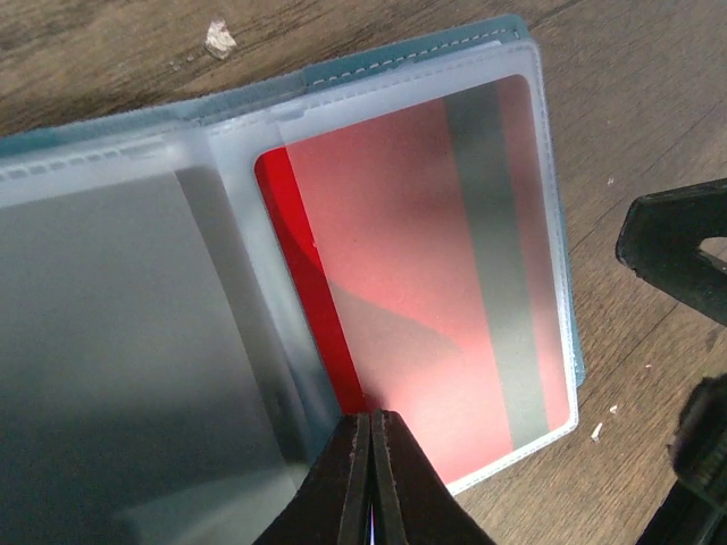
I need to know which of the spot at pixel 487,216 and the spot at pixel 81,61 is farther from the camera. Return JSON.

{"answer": "spot at pixel 487,216"}

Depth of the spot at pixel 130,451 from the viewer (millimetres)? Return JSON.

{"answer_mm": 71}

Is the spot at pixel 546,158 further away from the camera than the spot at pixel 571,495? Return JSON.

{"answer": false}

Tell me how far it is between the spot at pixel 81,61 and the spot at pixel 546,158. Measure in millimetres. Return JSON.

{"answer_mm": 83}

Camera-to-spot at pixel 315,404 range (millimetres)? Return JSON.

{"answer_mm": 88}

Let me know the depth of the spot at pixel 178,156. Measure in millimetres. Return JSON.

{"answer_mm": 62}

